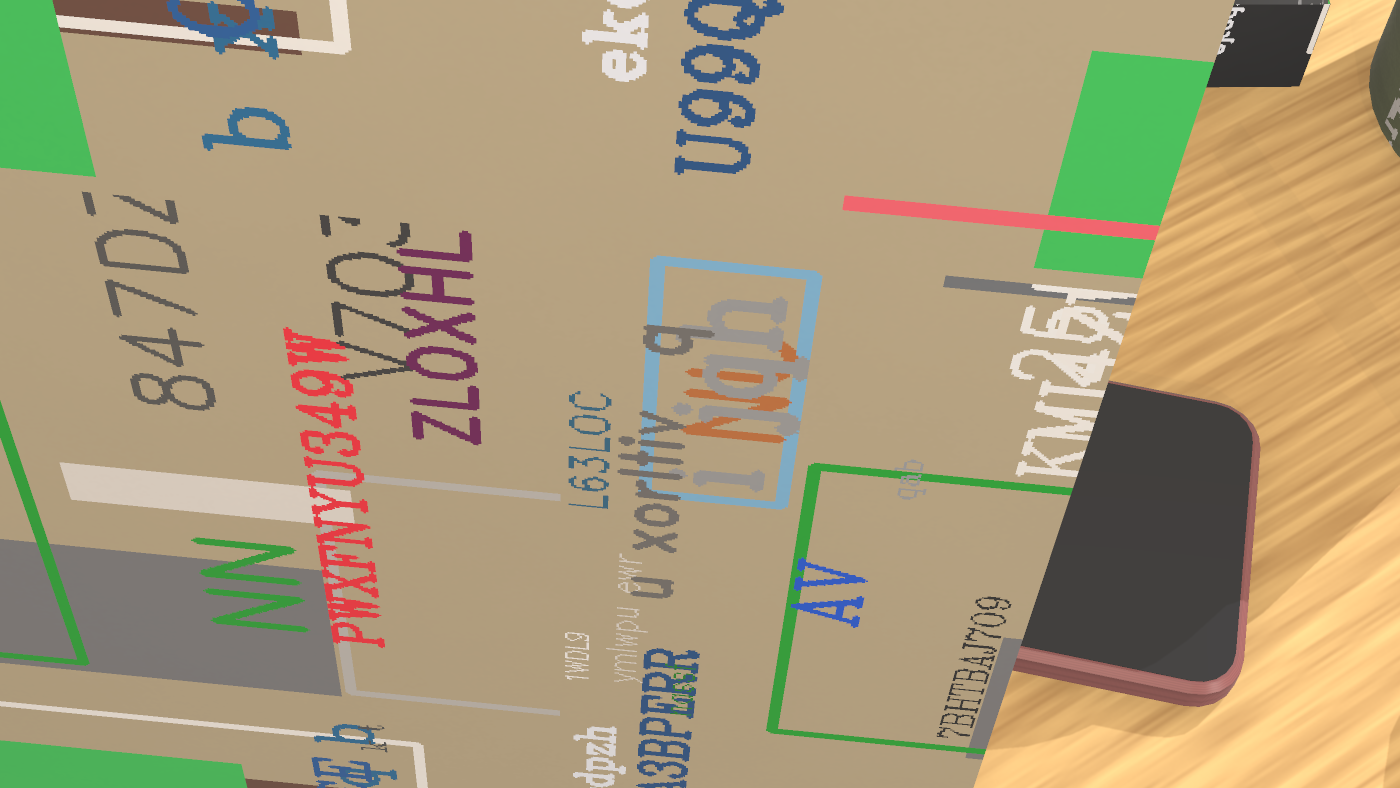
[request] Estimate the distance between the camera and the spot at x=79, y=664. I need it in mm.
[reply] ~303 millimeters
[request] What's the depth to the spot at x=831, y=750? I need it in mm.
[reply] ~305 millimeters
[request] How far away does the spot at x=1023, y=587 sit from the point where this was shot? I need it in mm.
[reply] ~268 millimeters
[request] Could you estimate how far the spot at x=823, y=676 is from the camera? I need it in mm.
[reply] ~289 millimeters
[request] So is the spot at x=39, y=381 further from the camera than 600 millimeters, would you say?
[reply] no
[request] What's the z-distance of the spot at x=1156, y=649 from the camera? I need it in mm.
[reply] ~447 millimeters
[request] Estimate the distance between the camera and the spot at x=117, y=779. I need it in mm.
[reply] ~331 millimeters
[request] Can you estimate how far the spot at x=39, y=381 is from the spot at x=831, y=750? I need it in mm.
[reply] ~116 millimeters
